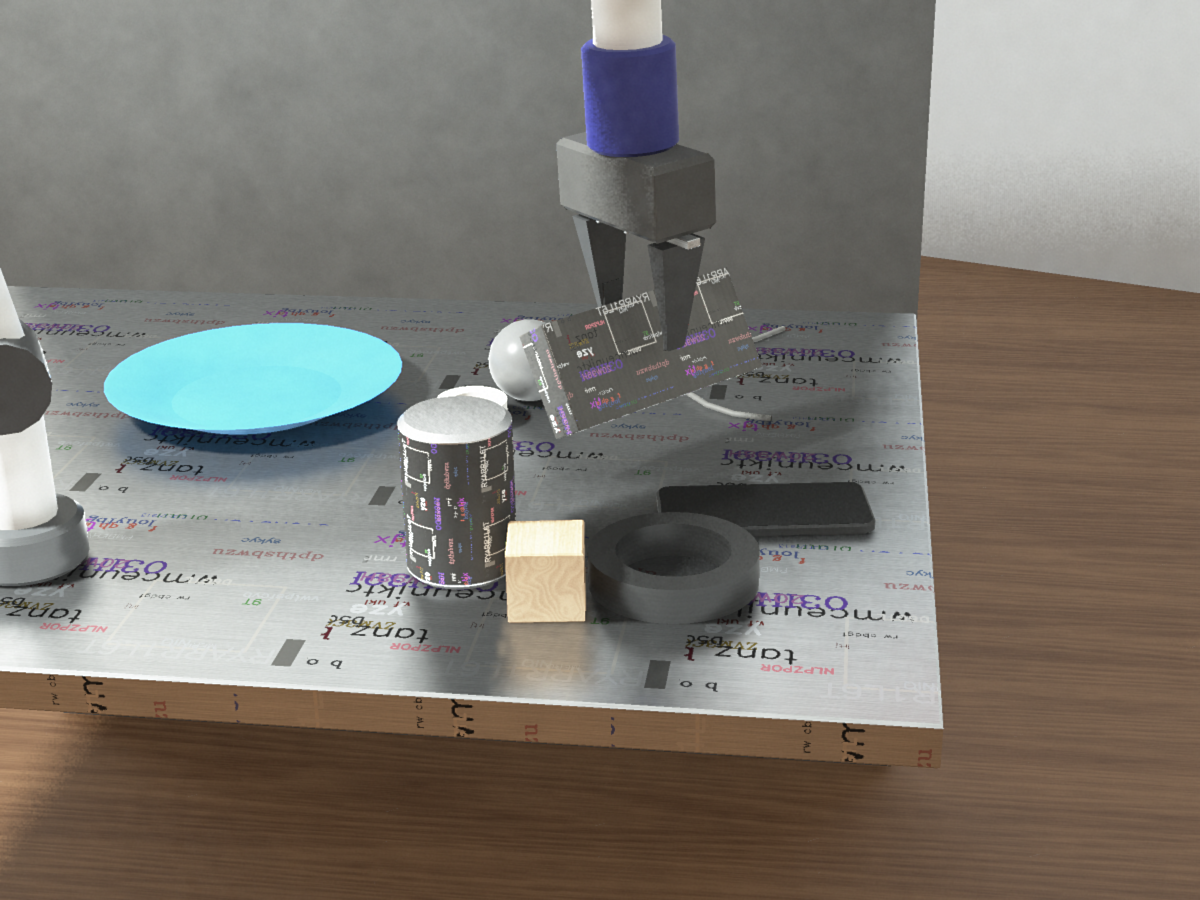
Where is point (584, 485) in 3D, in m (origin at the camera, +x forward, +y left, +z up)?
(1.300, 0.011, -0.026)

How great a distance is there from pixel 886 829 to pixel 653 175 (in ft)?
3.357

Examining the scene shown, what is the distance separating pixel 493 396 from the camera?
1.413 meters

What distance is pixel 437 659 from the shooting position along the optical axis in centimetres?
107.3

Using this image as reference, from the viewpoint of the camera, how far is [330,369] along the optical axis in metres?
1.511

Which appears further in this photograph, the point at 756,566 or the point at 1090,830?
the point at 1090,830

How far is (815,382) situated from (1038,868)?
0.719 meters

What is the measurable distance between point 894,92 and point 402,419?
830 mm

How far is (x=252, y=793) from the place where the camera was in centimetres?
205.2

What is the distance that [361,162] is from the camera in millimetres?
1874

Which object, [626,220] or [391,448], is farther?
[391,448]

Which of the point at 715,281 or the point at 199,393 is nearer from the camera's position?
the point at 715,281

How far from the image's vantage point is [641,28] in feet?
3.918

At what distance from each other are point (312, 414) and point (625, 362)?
0.942ft

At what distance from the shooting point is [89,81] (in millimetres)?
1881

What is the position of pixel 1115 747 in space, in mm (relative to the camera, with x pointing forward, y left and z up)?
(2110, -616, -355)

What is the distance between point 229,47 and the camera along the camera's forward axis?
6.051 ft
